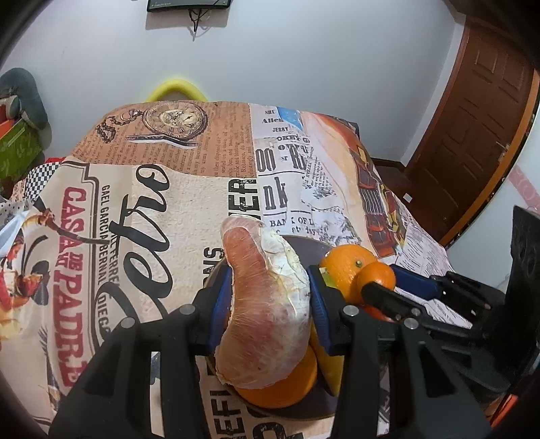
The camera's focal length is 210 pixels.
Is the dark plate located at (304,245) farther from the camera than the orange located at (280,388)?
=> yes
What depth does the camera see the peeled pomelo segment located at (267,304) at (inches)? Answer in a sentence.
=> The peeled pomelo segment located at (267,304) appears at a camera distance of 3.8 in.
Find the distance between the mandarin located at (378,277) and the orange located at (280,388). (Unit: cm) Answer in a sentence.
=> The real-world distance between the mandarin located at (378,277) and the orange located at (280,388) is approximately 10.9 cm.
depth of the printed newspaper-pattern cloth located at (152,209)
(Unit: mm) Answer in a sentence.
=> The estimated depth of the printed newspaper-pattern cloth located at (152,209) from the camera is 219 mm.
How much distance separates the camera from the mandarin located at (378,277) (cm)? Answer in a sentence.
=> Relative to the camera, the mandarin located at (378,277) sits at a depth of 14.2 cm.
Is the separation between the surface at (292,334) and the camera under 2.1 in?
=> no
